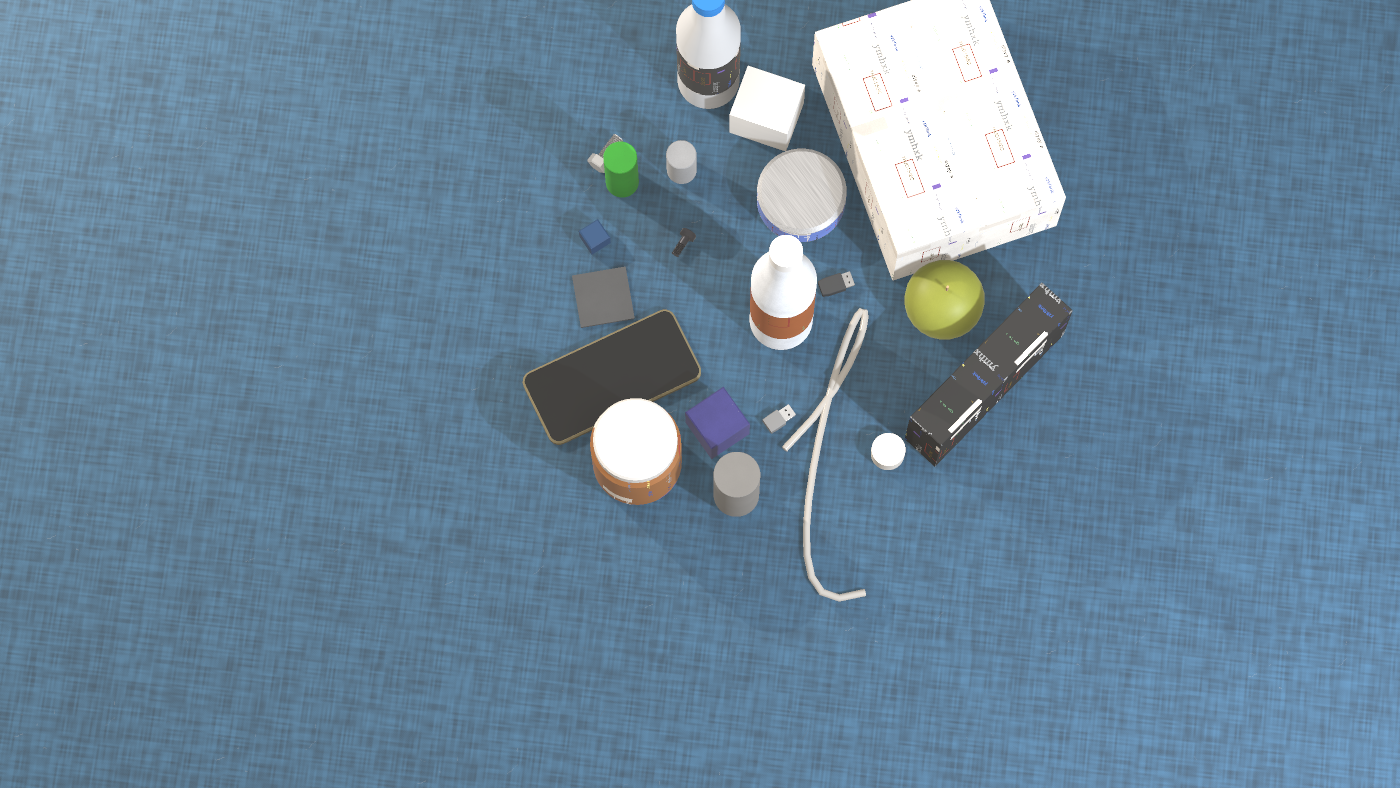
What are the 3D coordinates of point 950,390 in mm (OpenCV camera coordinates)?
(230, -3, 3168)

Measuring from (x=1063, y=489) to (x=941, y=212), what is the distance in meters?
0.285

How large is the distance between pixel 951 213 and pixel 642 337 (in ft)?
1.035

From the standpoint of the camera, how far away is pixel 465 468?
3.244 m

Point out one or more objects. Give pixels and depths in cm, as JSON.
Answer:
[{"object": "block", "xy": [717, 422], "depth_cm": 321.0}]

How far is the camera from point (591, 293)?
3282 millimetres

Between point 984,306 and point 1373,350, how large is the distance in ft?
1.213

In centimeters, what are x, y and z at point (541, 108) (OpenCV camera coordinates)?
(-15.3, -27.5, 333.0)

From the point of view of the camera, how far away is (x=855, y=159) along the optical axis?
10.706 ft

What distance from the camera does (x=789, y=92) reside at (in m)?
3.276

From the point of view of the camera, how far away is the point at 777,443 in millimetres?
3249

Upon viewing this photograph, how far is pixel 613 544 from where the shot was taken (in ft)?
10.585

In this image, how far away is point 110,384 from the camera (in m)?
3.265

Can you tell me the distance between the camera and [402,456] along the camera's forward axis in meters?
3.247

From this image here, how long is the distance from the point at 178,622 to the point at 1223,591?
97.2cm
